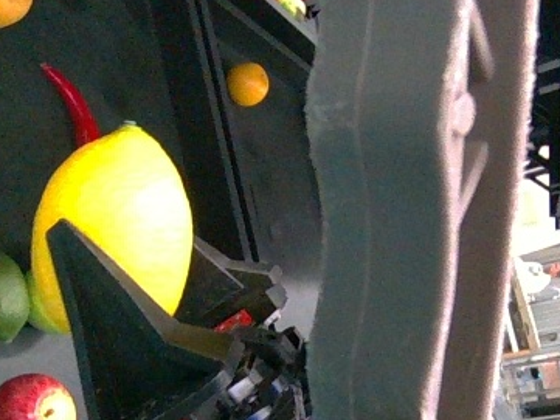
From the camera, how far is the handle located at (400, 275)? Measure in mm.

56mm.

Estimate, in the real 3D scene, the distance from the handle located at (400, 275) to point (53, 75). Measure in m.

0.747m.

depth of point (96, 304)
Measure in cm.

20.3cm.

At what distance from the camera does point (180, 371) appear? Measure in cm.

19.1cm.

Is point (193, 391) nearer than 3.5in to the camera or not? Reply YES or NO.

NO.

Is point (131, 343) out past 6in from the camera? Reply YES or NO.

YES.

